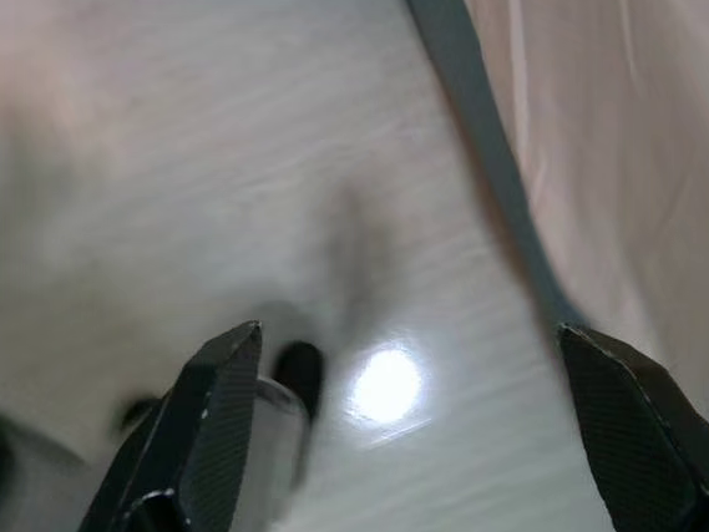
- How far into the scene is the surface at (472, 270), counting from the camera? Use centimeters. Use a full sentence.
- The camera is separated from the surface at (472, 270) by 61.9cm.
- Need depth of the surface at (152, 487) from the camera. Use centimeters. Use a full sentence.
- Along the camera's viewing axis, the surface at (152, 487) is 6.7cm out.
- When you look at this picture and think about how far things are from the camera, which would you say is nearer, the surface at (476, 21) or the surface at (364, 292)? Use a full sentence.
- From the camera's viewpoint, the closer of the surface at (476, 21) and the surface at (364, 292) is the surface at (476, 21).
- How much is the distance from the surface at (542, 133) to the surface at (476, 21)? Use centimeters. Use a full sentence.
- The surface at (542, 133) and the surface at (476, 21) are 10.9cm apart.
- am i right that the surface at (542, 133) is further from camera than the surface at (363, 323)
True or false?
- false
